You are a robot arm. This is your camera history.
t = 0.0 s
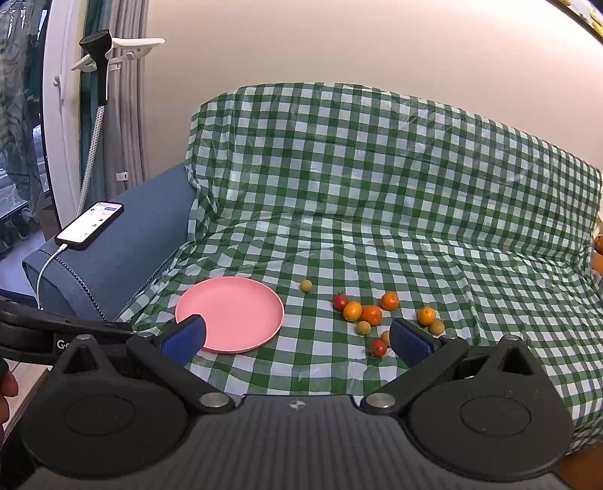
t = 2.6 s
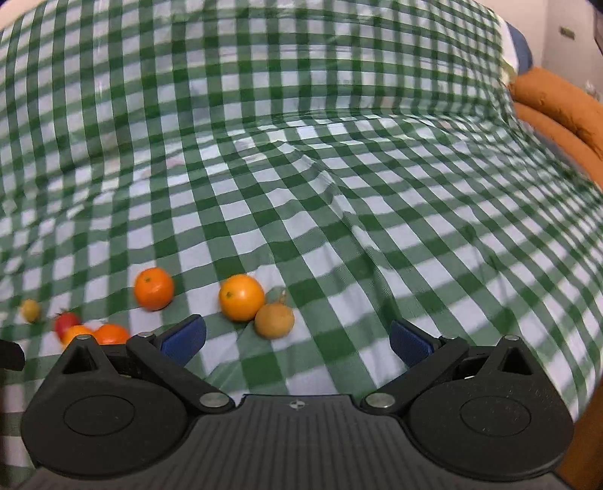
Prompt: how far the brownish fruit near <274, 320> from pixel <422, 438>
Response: I'd say 17.8 centimetres.

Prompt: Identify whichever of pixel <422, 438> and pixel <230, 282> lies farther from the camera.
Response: Looks like pixel <230, 282>.

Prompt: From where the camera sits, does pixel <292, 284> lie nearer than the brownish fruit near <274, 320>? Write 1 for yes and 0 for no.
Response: 0

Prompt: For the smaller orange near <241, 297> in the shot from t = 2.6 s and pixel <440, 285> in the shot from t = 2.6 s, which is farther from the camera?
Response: Pixel <440, 285> in the shot from t = 2.6 s.

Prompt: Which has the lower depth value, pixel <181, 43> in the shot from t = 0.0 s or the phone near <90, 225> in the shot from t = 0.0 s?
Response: The phone near <90, 225> in the shot from t = 0.0 s is nearer the lens.

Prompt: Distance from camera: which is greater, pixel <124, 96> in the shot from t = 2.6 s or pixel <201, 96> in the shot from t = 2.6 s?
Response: Pixel <201, 96> in the shot from t = 2.6 s is deeper.

